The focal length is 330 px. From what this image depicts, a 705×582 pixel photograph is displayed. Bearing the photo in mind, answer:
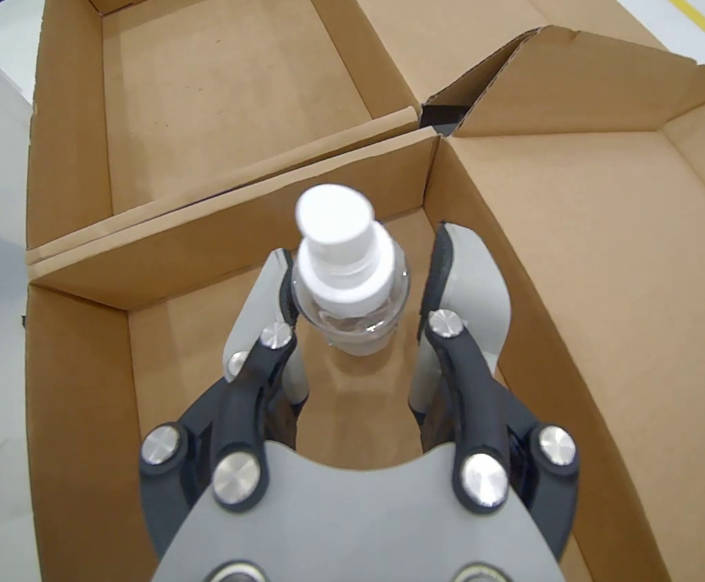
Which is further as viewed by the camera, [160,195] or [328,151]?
[160,195]

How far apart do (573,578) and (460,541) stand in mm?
172

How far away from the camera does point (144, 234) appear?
156 millimetres

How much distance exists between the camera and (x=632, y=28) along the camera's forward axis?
22.3cm

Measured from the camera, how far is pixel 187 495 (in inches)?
2.69

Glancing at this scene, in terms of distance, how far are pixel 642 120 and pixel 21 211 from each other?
380mm

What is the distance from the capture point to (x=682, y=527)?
106 mm

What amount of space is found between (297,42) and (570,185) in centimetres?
25.0

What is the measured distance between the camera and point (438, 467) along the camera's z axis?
63mm

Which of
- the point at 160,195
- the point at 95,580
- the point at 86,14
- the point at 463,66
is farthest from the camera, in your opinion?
the point at 86,14

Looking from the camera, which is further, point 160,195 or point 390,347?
point 160,195

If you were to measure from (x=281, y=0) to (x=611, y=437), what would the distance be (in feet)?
1.305

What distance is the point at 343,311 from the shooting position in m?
0.096

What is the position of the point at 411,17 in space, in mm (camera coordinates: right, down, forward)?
(36, -174, 185)

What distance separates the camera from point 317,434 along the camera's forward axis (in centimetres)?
18.9

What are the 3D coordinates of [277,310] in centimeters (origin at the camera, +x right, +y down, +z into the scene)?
(-2.3, 0.6, 10.2)

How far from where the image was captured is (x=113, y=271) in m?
0.174
